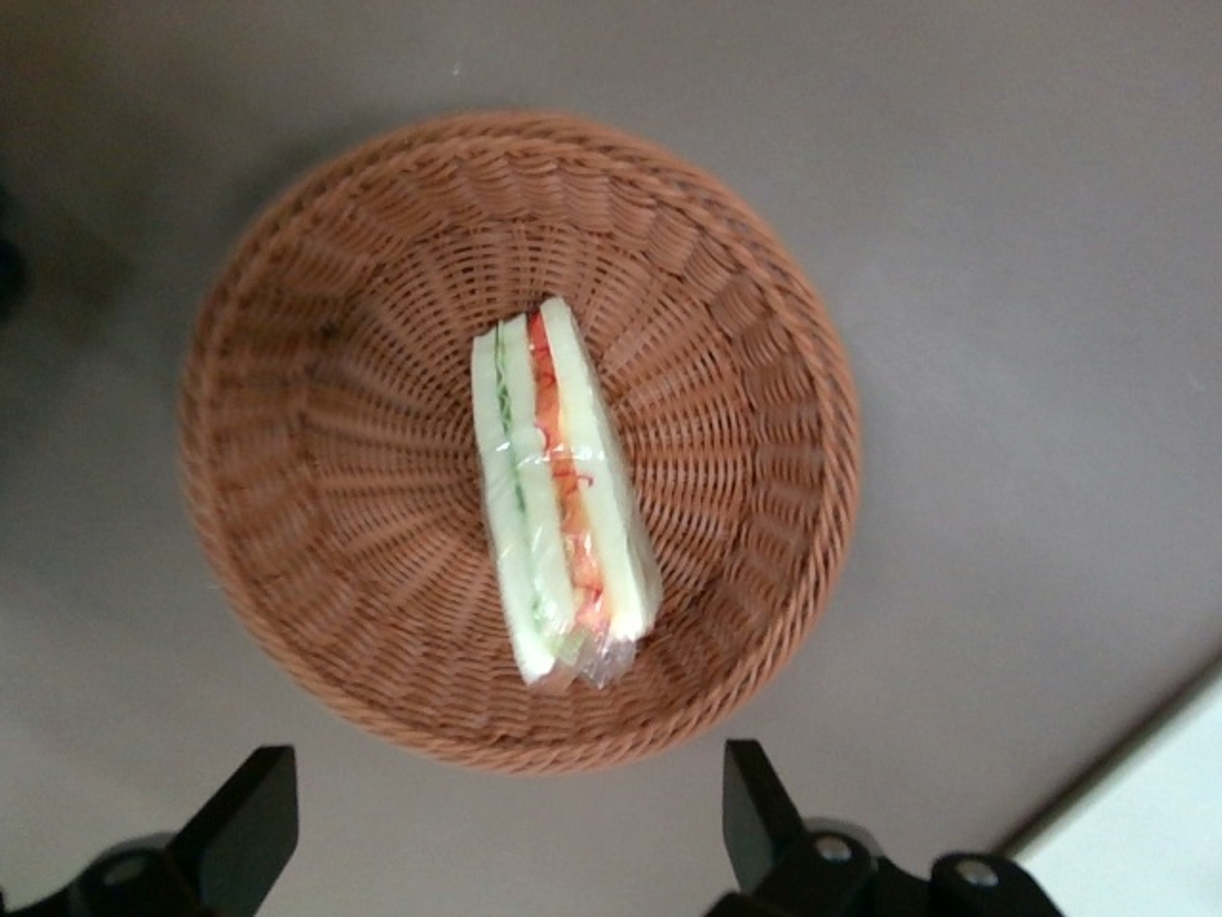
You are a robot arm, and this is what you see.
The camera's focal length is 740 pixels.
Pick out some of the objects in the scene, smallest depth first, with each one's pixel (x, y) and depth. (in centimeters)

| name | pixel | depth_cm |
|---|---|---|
| wrapped sandwich | [579, 577] | 27.9 |
| brown wicker basket | [331, 472] | 35.6 |

